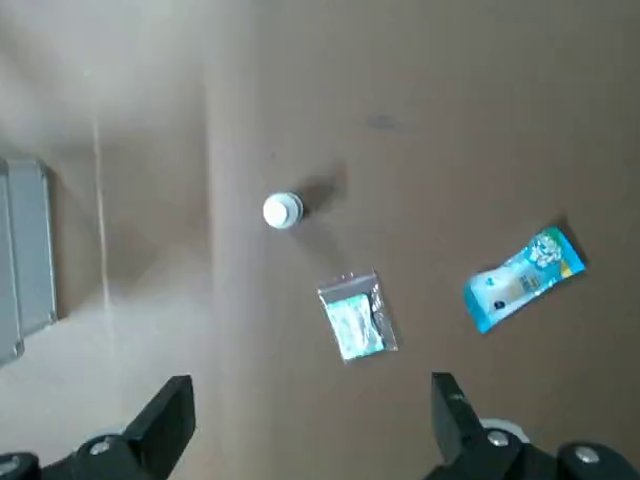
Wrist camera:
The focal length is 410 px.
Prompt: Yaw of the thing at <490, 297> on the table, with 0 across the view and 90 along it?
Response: Around 36 degrees

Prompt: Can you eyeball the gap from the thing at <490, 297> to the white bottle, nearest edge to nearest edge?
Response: Around 10.1 in

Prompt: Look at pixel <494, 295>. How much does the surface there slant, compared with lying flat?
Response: Around 3 degrees

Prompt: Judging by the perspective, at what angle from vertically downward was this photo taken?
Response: Around 9 degrees

